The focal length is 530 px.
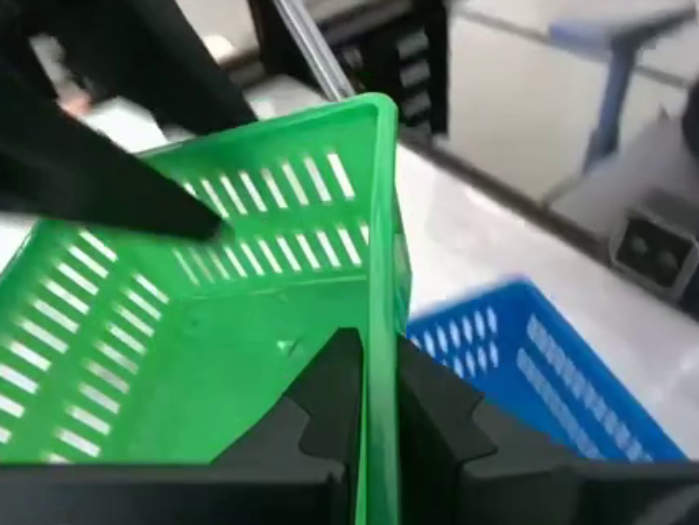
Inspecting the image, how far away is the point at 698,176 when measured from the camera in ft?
2.04

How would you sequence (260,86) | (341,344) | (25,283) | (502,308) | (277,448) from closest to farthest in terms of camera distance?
(277,448) → (341,344) → (25,283) → (502,308) → (260,86)

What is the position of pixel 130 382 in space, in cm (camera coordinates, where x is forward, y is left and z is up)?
(17.5, 7.4, -4.0)

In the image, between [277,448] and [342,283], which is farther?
[342,283]

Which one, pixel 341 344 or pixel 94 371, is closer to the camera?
pixel 341 344

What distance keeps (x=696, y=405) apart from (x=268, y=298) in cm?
25.5

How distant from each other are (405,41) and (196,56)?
542 millimetres

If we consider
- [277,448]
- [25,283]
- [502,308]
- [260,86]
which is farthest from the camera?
[260,86]

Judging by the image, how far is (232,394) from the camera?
17.0 centimetres

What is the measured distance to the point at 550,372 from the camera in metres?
0.28

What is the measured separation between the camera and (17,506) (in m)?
0.03

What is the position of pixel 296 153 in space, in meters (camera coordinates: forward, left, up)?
(0.156, 0.016, 0.032)

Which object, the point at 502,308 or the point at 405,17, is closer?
the point at 502,308

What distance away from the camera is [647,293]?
0.34 m

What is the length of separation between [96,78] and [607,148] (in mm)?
896

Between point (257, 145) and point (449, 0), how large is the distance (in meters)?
0.59

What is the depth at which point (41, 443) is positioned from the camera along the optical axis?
15.0 centimetres

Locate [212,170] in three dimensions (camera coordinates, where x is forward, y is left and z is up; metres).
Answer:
(0.164, 0.043, 0.029)

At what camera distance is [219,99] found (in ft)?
0.54

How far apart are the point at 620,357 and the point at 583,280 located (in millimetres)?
59

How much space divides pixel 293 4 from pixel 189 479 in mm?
543

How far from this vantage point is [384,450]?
0.255 feet

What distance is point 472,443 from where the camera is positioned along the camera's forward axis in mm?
62
